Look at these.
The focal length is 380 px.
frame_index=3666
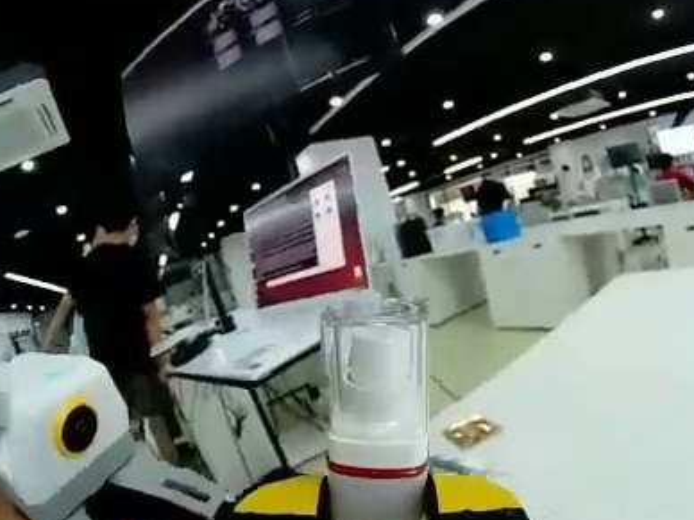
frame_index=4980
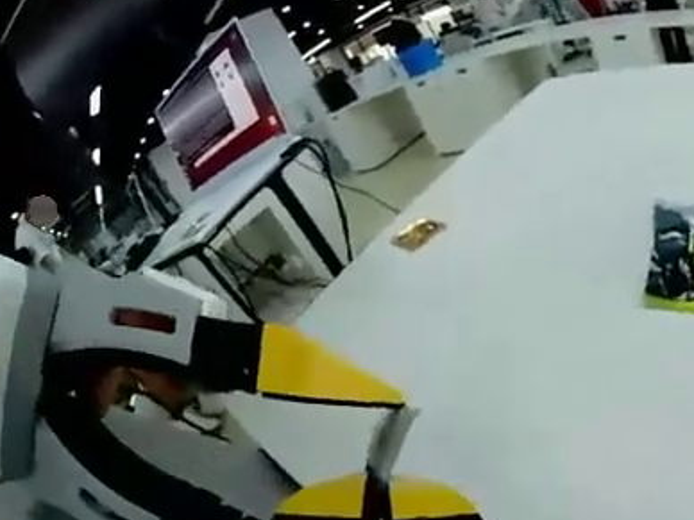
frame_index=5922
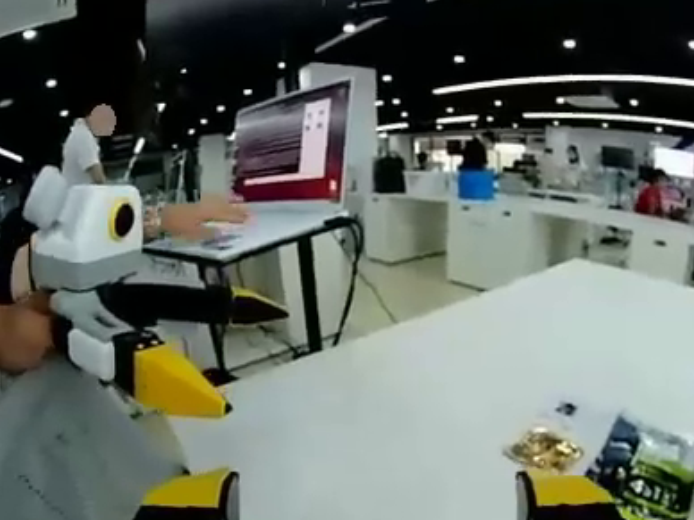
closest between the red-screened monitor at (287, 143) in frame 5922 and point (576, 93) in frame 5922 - The red-screened monitor at (287, 143) in frame 5922
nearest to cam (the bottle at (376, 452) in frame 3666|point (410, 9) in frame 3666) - The bottle at (376, 452) in frame 3666
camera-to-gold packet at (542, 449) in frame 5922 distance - 0.303m
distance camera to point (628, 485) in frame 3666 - 0.224m
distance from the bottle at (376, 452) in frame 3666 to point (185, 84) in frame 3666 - 0.769m
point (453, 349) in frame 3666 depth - 2.958m
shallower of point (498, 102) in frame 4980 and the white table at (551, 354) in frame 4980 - The white table at (551, 354) in frame 4980
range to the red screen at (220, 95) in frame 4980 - 0.604m
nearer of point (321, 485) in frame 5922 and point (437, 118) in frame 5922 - Point (321, 485) in frame 5922
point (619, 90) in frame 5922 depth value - 4.247m
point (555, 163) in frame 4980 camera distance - 0.491m
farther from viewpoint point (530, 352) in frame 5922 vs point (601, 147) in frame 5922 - Point (601, 147) in frame 5922
